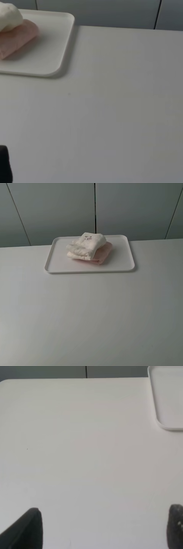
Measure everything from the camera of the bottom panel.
- depth of the point at (3, 461)
Measure in millimetres. Roughly is fine. Number only.
= 455
- How far into the scene is the tray located at (170, 412), counting from the camera? Measure in millimetres. Roughly is fine. Number only.
= 548
- Determine whether the point at (160, 440) or the point at (14, 388) is closer to the camera.
= point at (160, 440)
